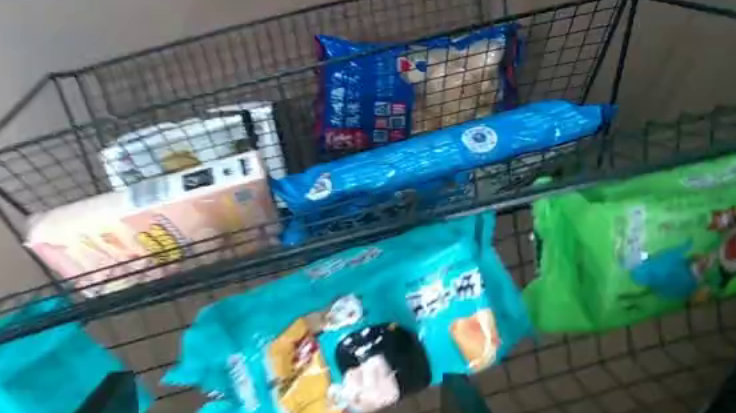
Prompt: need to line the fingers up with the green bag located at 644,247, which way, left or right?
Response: right

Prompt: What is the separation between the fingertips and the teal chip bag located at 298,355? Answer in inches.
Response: 0.3 in

